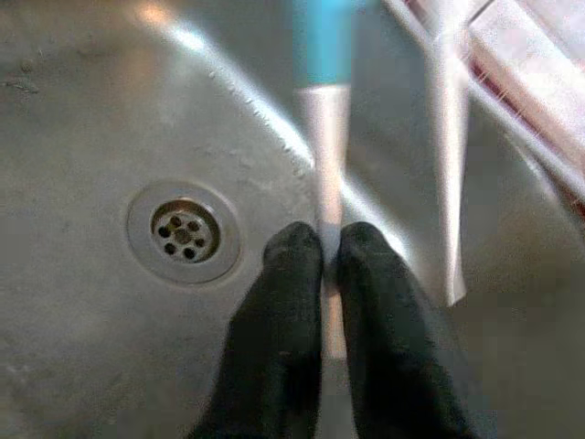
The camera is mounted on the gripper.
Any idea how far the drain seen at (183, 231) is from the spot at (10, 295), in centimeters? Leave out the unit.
10.7
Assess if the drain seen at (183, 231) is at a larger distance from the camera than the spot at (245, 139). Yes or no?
No
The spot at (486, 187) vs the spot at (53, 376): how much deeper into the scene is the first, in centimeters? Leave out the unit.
8.2
